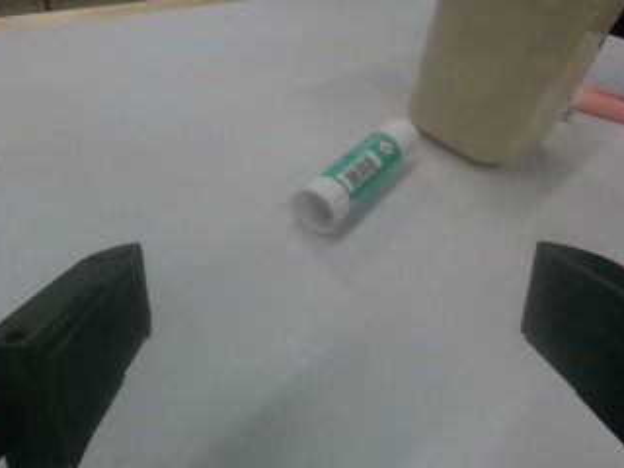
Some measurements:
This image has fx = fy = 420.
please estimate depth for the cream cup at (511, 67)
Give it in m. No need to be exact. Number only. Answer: 0.23
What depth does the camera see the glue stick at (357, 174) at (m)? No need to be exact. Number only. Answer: 0.21
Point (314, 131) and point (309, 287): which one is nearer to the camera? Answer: point (309, 287)
